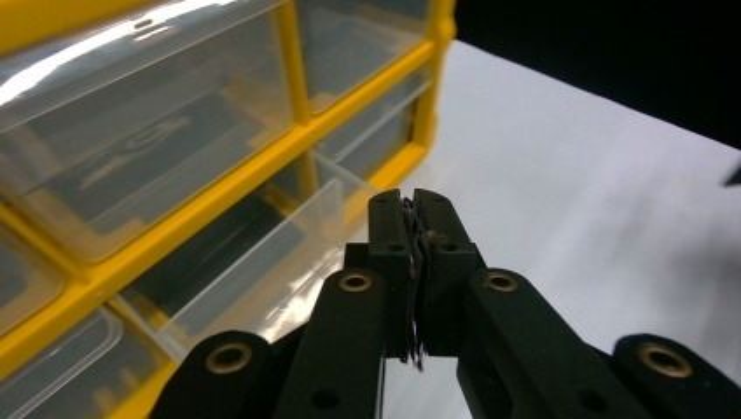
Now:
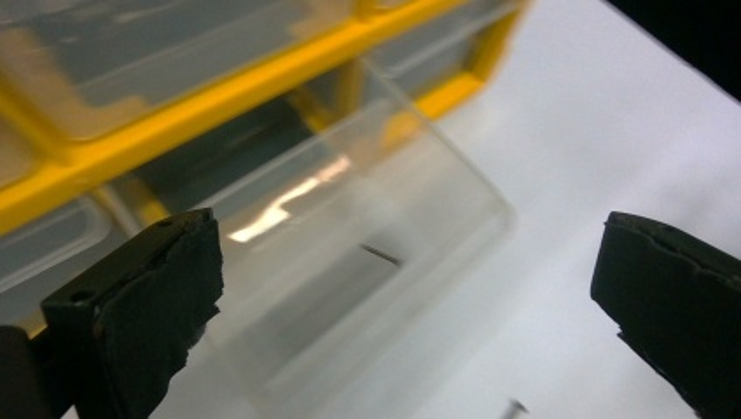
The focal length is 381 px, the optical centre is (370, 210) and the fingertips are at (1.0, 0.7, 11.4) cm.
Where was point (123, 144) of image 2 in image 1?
[129, 257]
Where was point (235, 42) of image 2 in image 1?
[208, 162]
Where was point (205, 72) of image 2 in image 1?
[188, 189]
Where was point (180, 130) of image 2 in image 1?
[174, 237]
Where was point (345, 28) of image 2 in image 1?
[291, 132]
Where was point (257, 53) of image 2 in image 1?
[226, 166]
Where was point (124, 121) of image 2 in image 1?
[129, 239]
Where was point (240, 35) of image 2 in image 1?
[211, 156]
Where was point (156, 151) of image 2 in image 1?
[156, 258]
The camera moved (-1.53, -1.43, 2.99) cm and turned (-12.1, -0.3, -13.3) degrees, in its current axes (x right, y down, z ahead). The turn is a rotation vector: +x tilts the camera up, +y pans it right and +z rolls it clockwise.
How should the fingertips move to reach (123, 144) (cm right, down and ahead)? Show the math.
In image 1: (129, 257)
Lens distortion: small
Corrected for the turn = (129, 257) rotated by (12.1, 0.3, 13.3) degrees = (134, 120)
Shift in y = 120 − 144 = -24 px
Pixels from centre = 120 − 210 = -90 px
Depth = (focal length × move down − pixels from centre × move ahead) / shift = (381 × (-1.43) − (-90) × 2.99) / (-24) = (-544.83 − (-269.1)) / (-24) = -275.73 / (-24) = 11.5 cm
Right of the camera = (x − centre x) × depth / focal length = (123 − 370) × 11.5 / 381 = -7.5 cm
Down from the camera = (y − centre y) × depth / focal length = (144 − 210) × 11.5 / 381 = -2.0 cm
Offset = (right, down, depth) − fingertips = (-7.5, -2.0, 11.5) − (1.0, 0.7, 11.4) = (-8.5, -2.7, 0.1) cm
If I closed now, would that point be between the fingertips? no
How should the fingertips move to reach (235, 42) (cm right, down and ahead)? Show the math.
In image 1: (208, 162)
Lens distortion: small
Corrected for the turn = (208, 162) rotated by (12.1, 0.3, 13.3) degrees = (226, 39)
Shift in x = 226 − 235 = -9 px, too small to triangulate
Depth by eye ≈ 13.0 cm
Right of the camera = (x − centre x) × depth / focal length = (235 − 370) × 13.0 / 381 = -4.6 cm
Down from the camera = (y − centre y) × depth / focal length = (42 − 210) × 13.0 / 381 = -5.7 cm
Offset = (right, down, depth) − fingertips = (-4.6, -5.7, 13.0) − (1.0, 0.7, 11.4) = (-5.6, -6.4, 1.6) cm
If I closed now, would that point be between the fingertips? no
